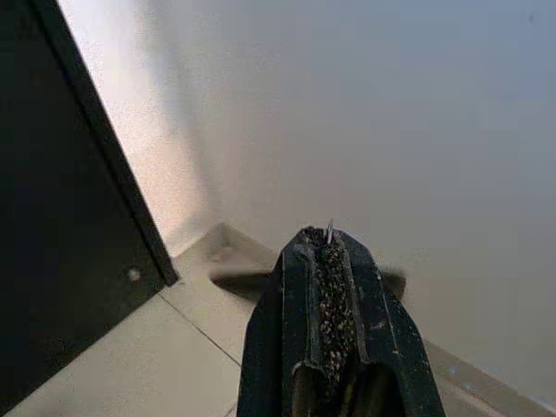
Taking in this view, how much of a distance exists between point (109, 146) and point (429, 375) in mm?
890

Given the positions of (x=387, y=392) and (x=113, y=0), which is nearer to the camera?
(x=387, y=392)

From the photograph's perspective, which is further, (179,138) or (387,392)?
(179,138)

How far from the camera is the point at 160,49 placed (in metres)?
0.877

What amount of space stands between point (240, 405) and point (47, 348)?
1.026 m

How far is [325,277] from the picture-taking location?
0.084m

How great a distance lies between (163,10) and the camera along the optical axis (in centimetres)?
81.8

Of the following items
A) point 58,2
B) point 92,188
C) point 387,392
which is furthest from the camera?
point 92,188

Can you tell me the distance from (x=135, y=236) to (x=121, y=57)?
1.401ft

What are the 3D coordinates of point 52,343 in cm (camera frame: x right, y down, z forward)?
(-53.1, 31.8, 89.1)

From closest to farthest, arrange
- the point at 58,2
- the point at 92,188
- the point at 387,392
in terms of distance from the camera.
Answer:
the point at 387,392, the point at 58,2, the point at 92,188

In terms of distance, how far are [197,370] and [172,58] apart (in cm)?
74.6

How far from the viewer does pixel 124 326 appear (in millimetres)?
963

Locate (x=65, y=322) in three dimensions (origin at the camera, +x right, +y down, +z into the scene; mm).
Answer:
(-503, 269, 894)

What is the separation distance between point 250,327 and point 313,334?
14 millimetres

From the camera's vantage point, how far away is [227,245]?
1.209m

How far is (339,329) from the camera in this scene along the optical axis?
72mm

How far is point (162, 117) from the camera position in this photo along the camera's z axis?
3.111 feet

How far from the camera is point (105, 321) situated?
0.965 meters

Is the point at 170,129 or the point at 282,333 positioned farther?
the point at 170,129

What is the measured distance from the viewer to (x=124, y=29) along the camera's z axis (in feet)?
2.655

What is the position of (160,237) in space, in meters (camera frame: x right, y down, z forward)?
(-0.312, 0.076, 1.002)
